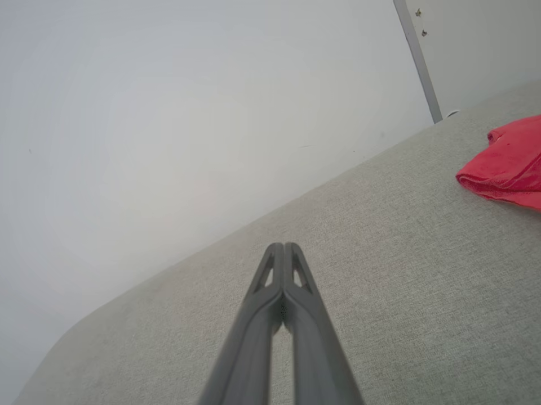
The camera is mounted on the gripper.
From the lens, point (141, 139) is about 21 inches away.
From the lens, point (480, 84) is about 21 inches away.
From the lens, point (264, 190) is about 24 inches away.
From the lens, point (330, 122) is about 22 inches away.
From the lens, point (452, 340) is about 7 inches away.
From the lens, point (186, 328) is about 13 inches away.
